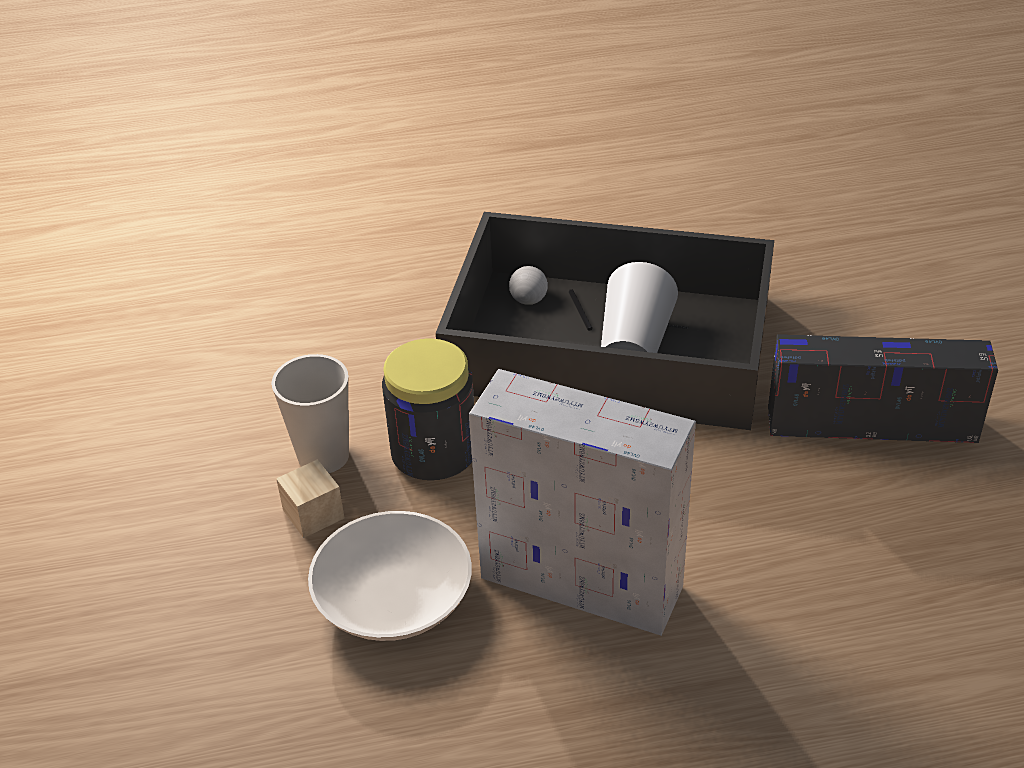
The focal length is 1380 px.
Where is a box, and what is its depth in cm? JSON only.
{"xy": [881, 388], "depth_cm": 123.3}
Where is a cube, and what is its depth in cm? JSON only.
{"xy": [310, 498], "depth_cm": 118.9}
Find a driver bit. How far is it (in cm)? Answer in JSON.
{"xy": [580, 310], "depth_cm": 141.8}
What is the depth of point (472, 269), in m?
1.383
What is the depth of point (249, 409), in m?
1.336
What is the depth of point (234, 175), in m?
1.641
